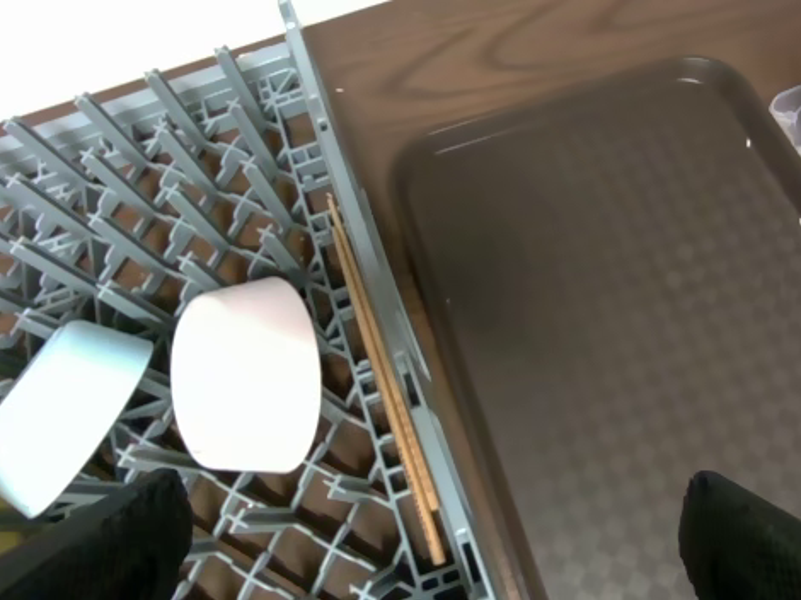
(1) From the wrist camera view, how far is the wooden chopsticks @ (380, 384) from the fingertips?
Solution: 27.3 centimetres.
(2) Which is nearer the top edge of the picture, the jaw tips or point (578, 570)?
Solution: The jaw tips.
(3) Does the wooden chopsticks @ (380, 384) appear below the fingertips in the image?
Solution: No.
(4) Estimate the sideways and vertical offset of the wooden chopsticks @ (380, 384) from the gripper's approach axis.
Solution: 3.0 centimetres to the left and 13.4 centimetres down.
